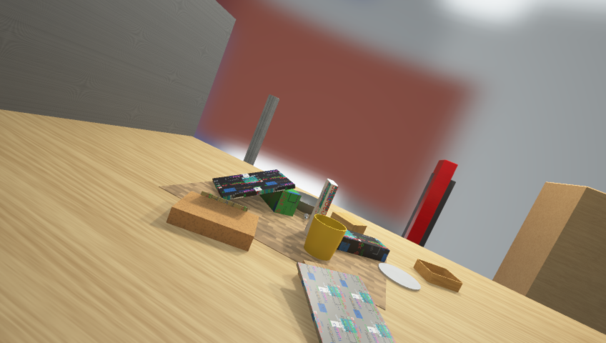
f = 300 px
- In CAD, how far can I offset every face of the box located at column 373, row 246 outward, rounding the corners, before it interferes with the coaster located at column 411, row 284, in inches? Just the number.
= 0.5
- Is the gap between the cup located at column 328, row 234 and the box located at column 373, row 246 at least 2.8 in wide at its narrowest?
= No.
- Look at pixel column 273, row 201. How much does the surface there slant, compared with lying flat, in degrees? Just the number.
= 90
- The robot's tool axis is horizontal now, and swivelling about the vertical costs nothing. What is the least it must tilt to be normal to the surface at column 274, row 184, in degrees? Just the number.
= 66
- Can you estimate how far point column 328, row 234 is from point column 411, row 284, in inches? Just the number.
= 9.0
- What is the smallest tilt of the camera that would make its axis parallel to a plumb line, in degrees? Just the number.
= 82
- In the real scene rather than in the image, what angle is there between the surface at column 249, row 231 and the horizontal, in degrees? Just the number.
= 2
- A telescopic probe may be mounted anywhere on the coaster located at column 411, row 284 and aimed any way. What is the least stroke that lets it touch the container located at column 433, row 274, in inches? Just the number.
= 2.2
